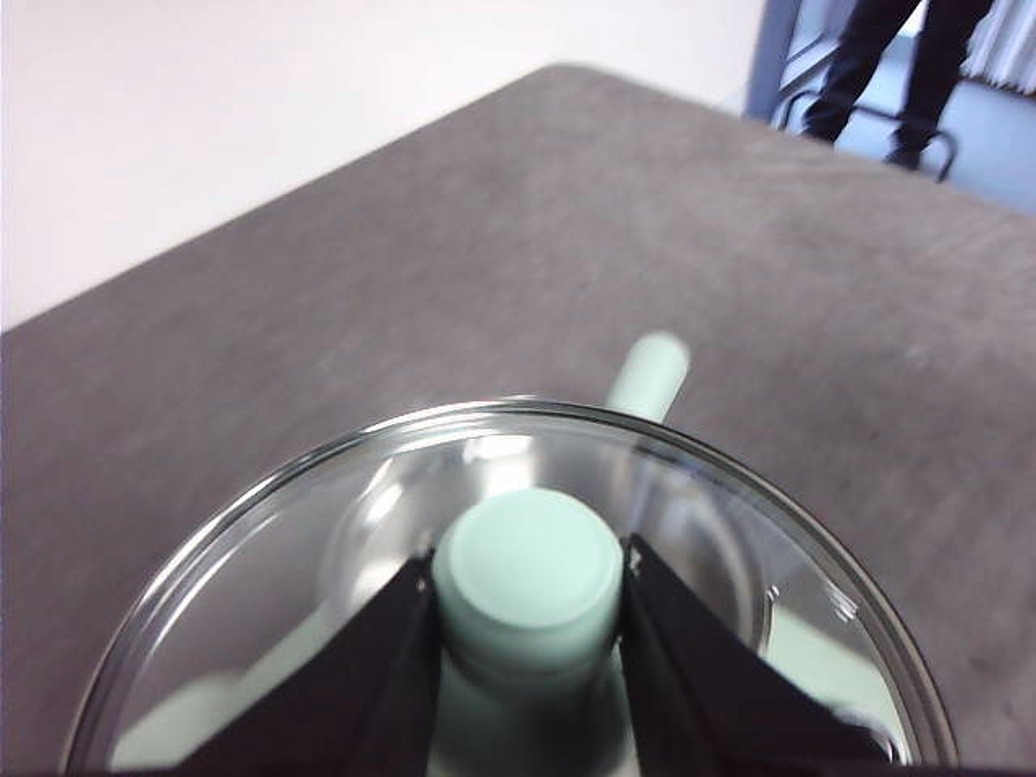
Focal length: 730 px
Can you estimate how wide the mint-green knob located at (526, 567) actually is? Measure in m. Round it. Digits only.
0.03
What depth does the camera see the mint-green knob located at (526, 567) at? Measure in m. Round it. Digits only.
0.11
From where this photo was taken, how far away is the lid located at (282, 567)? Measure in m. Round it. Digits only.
0.17
